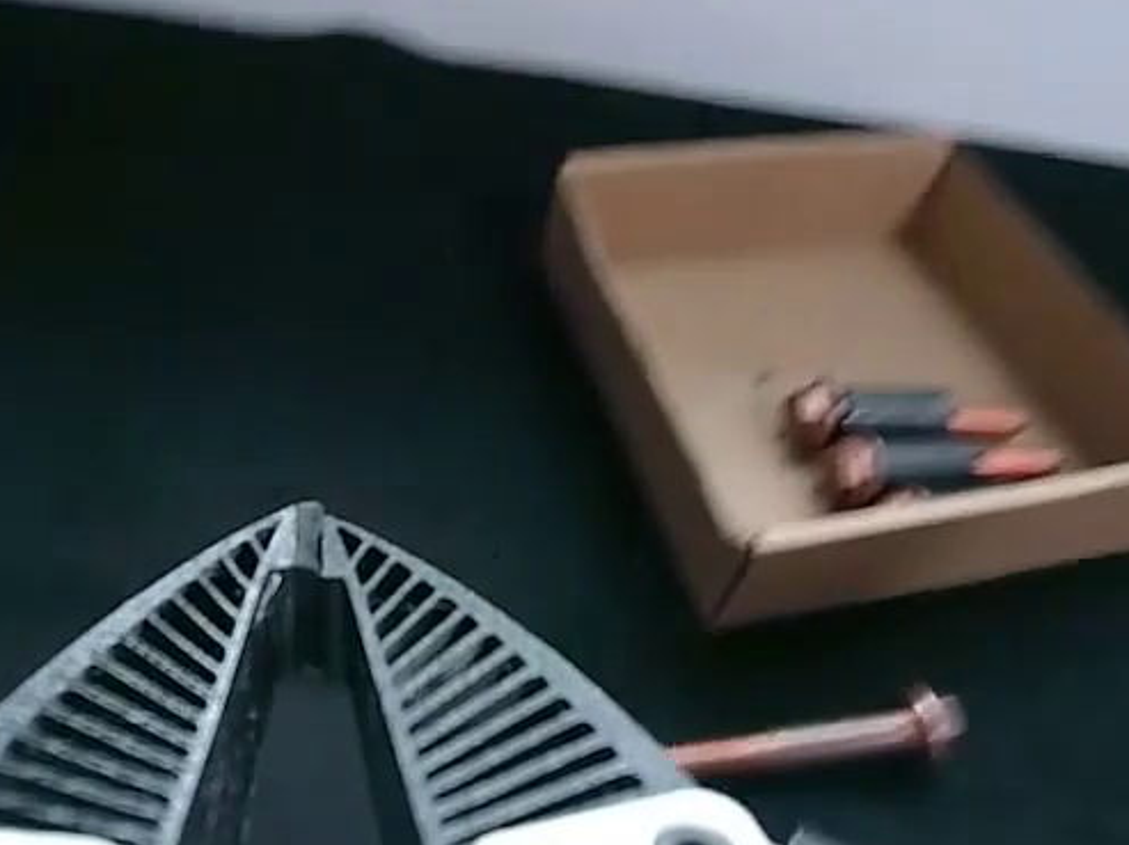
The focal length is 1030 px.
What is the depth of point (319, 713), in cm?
31.0
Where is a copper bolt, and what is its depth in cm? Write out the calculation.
Location: (926, 729)
Endpoints: (689, 742), (966, 720)
Apparent span = √((966 - 689)² + (742 - 720)²) = 278 px
True span ≈ 9.0 cm
Distance = focal length × true span / apparent span = 1030 × 9.0 / 278 = 33.3 cm
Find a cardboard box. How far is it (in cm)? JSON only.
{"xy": [736, 271], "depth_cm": 49.9}
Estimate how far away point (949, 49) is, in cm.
58.4
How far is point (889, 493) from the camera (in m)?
0.385
